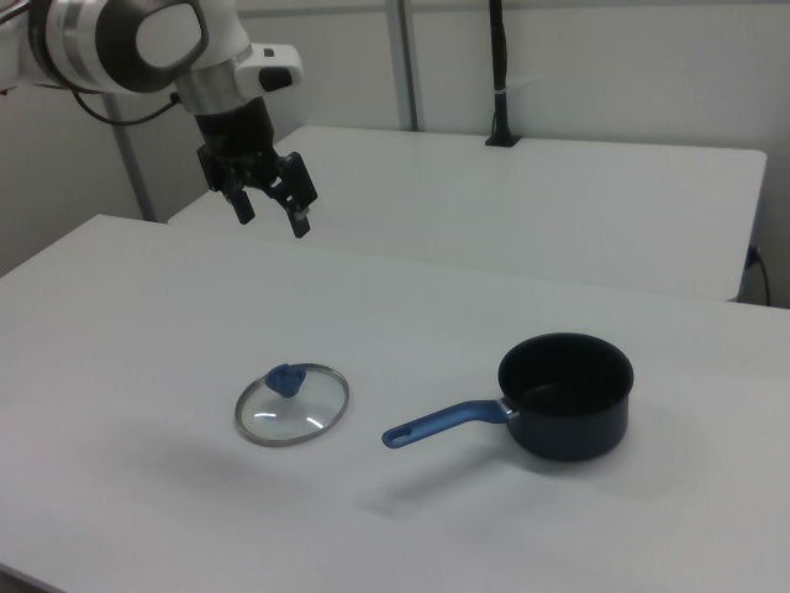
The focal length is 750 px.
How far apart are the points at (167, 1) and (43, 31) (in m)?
0.117
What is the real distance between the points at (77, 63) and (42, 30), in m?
0.048
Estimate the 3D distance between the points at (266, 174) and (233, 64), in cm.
12.7
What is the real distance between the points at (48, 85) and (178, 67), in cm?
13.9
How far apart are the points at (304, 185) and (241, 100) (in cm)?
11.6
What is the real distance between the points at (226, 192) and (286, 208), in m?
0.096
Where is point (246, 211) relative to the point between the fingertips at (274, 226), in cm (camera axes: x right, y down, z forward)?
-3.7, -2.0, 1.6
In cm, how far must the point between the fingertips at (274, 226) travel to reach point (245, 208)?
4.7
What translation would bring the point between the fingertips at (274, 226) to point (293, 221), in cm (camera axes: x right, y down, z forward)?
2.9, -0.1, -4.8
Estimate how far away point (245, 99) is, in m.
0.764
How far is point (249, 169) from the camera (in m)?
0.824
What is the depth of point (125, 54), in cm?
63.9
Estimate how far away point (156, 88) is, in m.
0.679
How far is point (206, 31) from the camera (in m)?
0.706
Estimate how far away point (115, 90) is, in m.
0.675
